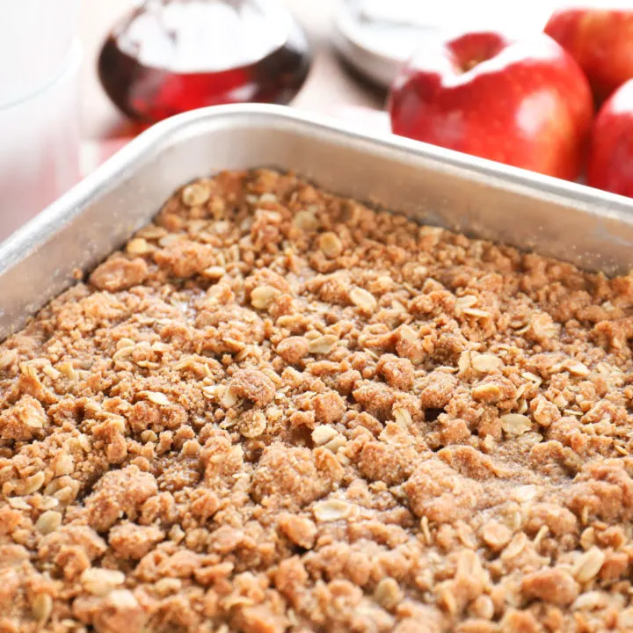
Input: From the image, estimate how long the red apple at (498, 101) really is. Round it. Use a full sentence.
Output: Along its longest axis, the red apple at (498, 101) measures 8 cm.
